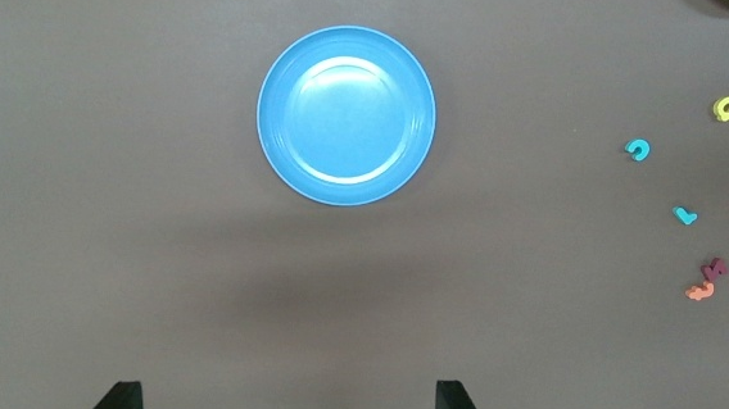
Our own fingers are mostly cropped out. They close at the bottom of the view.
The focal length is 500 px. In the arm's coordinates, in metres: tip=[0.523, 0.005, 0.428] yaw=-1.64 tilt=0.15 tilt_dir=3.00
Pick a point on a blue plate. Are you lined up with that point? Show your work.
Blue plate: at (345, 116)
Where the gripper would land: (316, 171)
Offset right in the picture ≈ 0.035 m
Offset up in the picture ≈ 0.063 m
Picture right, in the arm's axes = (cos(yaw), sin(yaw)) = (cos(-1.64), sin(-1.64)) = (-0.069, -0.998)
Picture up, in the arm's axes = (-sin(yaw), cos(yaw)) = (0.998, -0.069)
Move = offset right × picture right + offset up × picture up = 0.035 × (-0.069, -0.998) + 0.063 × (0.998, -0.069) = (0.060, -0.039) m
New position = tip + move = (0.523, 0.005) + (0.060, -0.039) = (0.583, -0.034) m
Length of the move = √(0.060² + (-0.039)²) = 0.072 m
Lined up (within 0.02 m)? 0.072 ≥ 0.02, so no
